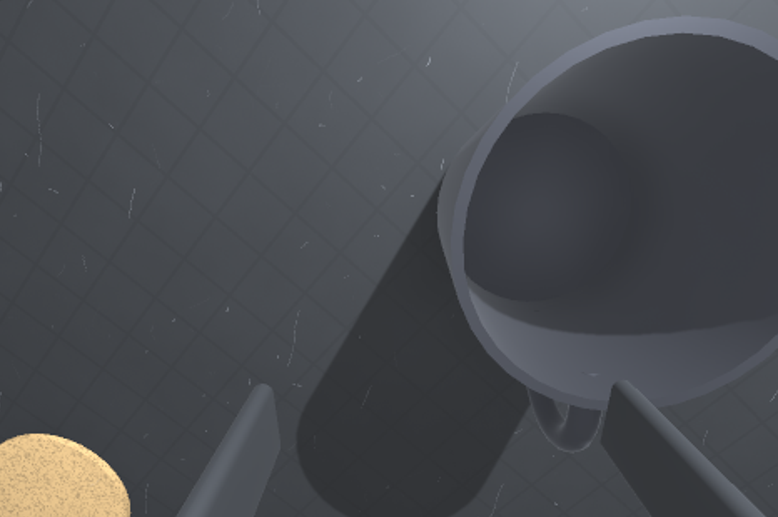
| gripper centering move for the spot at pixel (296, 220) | 6.0 centimeters to the left, then 2.6 centimeters up. |
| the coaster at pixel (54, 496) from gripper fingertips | 29.1 centimeters. |
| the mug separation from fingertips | 13.7 centimeters. |
